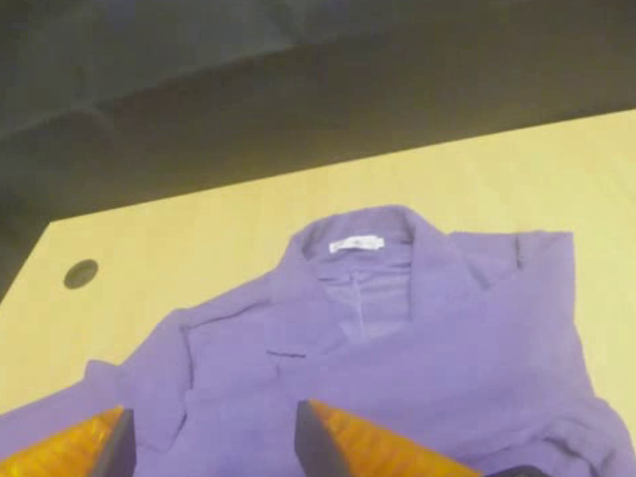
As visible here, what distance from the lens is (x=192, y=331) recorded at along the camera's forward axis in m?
0.386

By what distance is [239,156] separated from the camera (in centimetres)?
56.5

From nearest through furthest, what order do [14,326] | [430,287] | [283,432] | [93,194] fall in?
[283,432] < [430,287] < [14,326] < [93,194]

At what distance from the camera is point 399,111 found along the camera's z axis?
521 millimetres

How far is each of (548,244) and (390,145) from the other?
28.4 centimetres

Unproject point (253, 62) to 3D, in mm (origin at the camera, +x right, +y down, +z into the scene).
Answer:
(-67, -236, 467)

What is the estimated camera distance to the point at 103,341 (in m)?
0.409

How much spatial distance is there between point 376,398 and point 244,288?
0.629ft

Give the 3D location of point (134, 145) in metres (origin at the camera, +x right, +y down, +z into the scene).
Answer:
(-0.252, -0.149, 0.547)

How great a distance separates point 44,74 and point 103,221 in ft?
0.899

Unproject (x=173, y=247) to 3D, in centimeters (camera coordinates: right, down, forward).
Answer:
(-18.0, 1.3, 51.6)

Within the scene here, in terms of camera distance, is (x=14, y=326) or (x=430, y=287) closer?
(x=430, y=287)

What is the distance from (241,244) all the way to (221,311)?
11.9 cm

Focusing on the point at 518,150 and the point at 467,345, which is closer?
the point at 467,345

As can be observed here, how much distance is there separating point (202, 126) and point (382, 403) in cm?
43.4

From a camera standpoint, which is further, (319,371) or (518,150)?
(518,150)

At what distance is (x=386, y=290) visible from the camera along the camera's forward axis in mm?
377

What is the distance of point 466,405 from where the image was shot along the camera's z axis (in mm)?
257

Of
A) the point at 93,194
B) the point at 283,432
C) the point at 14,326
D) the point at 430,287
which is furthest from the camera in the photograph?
the point at 93,194

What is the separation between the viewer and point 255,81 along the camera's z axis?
48.6cm

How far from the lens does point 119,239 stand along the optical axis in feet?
1.826

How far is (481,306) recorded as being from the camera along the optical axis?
32.1 cm

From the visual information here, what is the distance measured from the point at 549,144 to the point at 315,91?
0.320 meters
